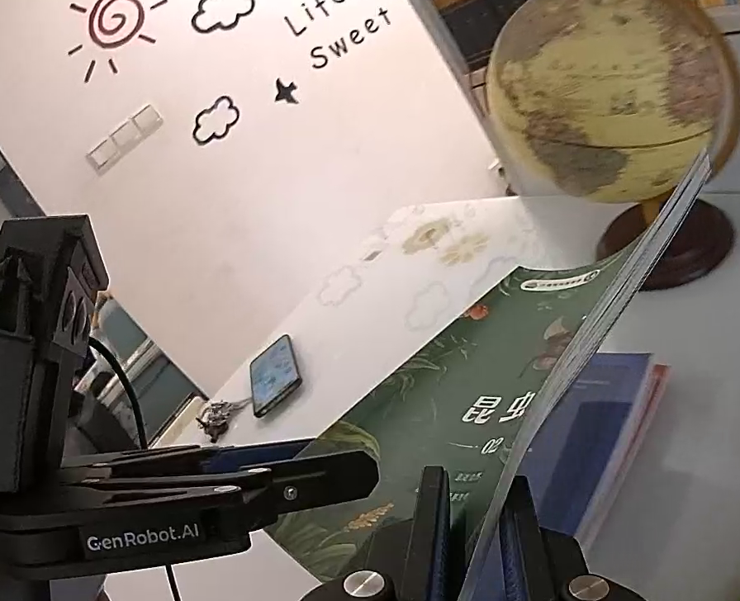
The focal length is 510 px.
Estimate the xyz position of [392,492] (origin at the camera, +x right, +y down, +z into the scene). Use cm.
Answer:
(0.7, 6.9, 17.4)

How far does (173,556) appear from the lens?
0.123 metres

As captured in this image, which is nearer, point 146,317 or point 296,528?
point 296,528

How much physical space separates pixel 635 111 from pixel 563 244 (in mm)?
251

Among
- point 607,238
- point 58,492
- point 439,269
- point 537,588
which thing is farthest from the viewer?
point 439,269

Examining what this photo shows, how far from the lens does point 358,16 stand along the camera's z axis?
170.3cm

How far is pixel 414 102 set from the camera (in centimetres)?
182.7

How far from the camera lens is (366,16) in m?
1.712

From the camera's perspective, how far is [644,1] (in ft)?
0.873

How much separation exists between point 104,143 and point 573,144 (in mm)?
1453

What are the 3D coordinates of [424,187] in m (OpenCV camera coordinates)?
(0.196, -0.430, 1.903)

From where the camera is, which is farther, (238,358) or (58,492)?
(238,358)

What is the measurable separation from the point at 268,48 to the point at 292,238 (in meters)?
0.669

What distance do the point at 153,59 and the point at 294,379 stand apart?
130.4cm

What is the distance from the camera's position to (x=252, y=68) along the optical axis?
1548 millimetres

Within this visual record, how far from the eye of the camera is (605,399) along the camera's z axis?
0.290m

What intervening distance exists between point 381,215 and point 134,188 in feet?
2.852

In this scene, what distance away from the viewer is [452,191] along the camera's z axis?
6.389 feet

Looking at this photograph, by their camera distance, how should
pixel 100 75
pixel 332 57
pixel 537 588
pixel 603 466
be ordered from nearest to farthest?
pixel 537 588 → pixel 603 466 → pixel 100 75 → pixel 332 57

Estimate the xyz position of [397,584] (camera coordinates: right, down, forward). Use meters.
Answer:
(0.003, 0.051, 0.081)

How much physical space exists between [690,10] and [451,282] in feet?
1.312

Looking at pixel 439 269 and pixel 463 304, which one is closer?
pixel 463 304

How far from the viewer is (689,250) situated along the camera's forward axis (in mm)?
369
